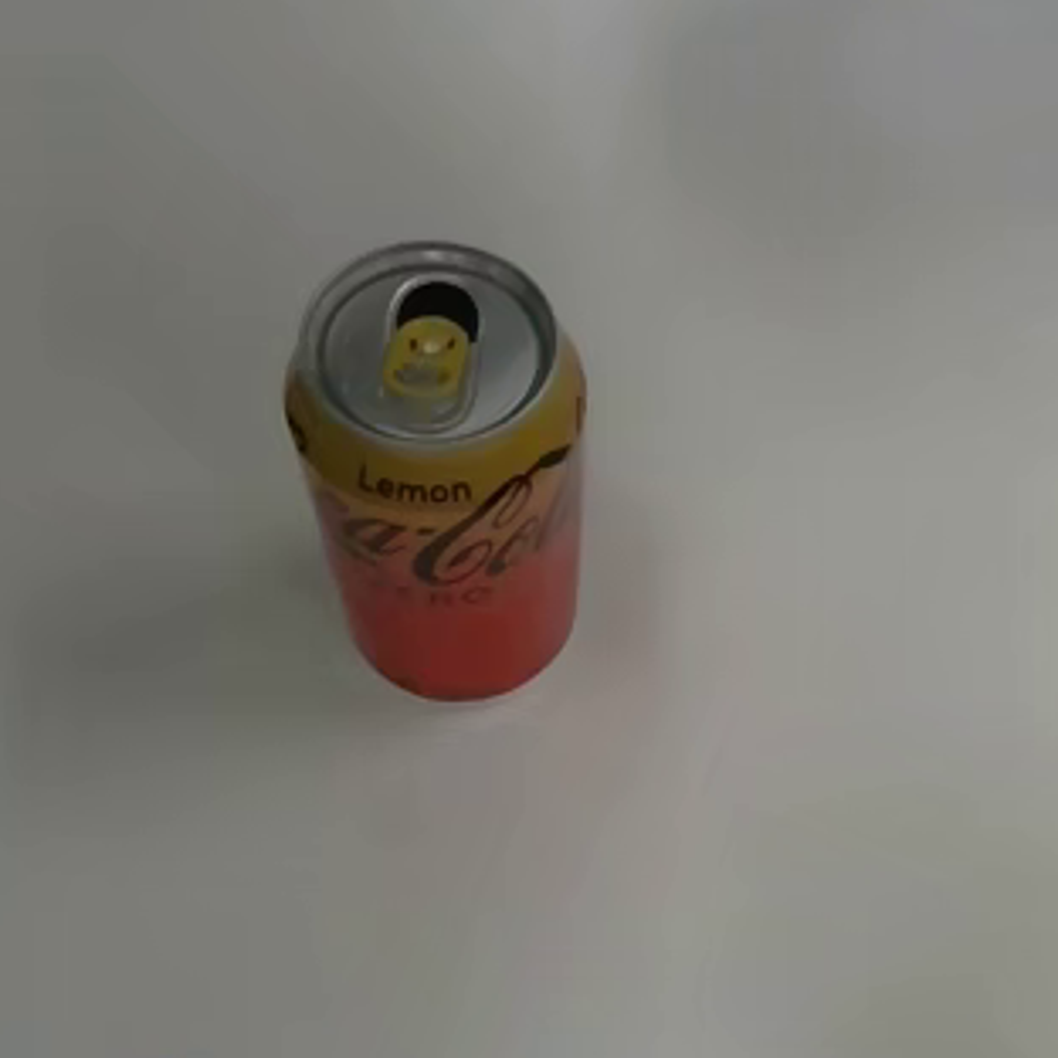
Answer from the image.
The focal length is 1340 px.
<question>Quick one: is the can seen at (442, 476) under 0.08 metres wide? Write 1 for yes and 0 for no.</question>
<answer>1</answer>
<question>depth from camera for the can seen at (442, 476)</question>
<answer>The can seen at (442, 476) appears at a camera distance of 27.4 centimetres.</answer>
